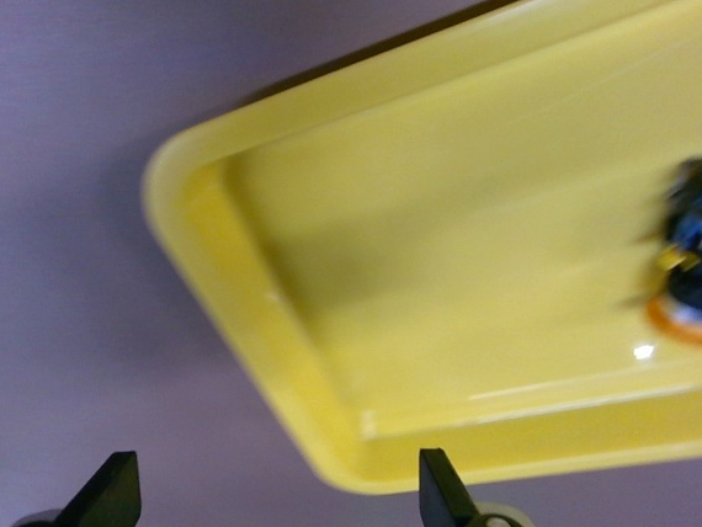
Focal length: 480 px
In an upside-down mirrored copy of this picture, flipped only top to bottom, which half holds the button at pixel (679,276): left or right?
right
Seen from the wrist camera, if the button at pixel (679,276) were carried over to a box held by the gripper, which way would the button at pixel (679,276) move, right or left?
left
